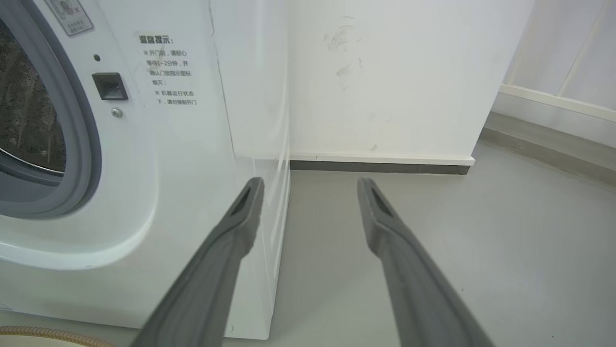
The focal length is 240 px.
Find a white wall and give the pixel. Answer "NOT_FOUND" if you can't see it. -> (384, 73)
